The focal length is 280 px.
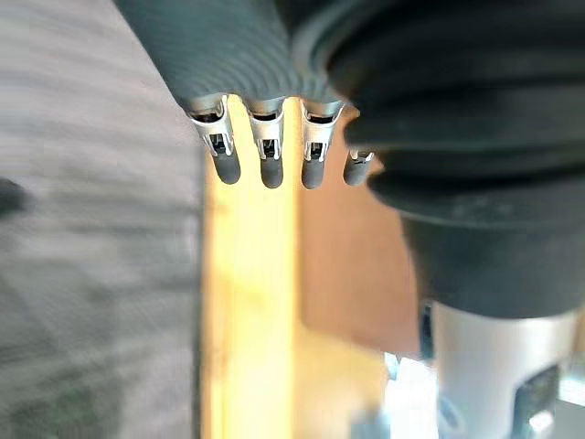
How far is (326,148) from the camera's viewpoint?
14.8 centimetres

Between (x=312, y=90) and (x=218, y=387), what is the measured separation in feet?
1.462

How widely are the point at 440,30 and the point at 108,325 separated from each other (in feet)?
1.981

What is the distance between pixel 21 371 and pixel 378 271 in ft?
1.833

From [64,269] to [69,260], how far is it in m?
0.016

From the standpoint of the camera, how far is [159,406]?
53.6 cm

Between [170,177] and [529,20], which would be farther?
[170,177]

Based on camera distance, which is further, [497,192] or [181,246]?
[181,246]

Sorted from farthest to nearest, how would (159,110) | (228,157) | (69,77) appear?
(159,110)
(69,77)
(228,157)

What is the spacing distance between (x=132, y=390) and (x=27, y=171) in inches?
16.09

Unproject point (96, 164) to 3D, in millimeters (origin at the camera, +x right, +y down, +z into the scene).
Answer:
(-353, -112, 475)

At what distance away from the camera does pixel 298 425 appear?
0.498 meters

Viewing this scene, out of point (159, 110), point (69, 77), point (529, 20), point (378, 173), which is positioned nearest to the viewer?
point (529, 20)

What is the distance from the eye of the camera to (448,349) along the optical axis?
0.053 metres

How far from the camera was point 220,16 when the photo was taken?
6.1 centimetres

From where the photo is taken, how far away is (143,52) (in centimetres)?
52.2

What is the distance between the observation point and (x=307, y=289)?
499mm

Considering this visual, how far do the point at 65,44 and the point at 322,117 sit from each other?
575 millimetres

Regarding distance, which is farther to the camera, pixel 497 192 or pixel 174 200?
pixel 174 200

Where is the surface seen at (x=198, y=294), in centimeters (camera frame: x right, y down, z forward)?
(-21.9, 13.9, 58.9)

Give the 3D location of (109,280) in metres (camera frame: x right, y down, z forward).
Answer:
(-0.338, 0.090, 0.486)

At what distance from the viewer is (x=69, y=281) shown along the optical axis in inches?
17.72

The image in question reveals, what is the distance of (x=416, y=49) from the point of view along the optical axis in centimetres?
4.5
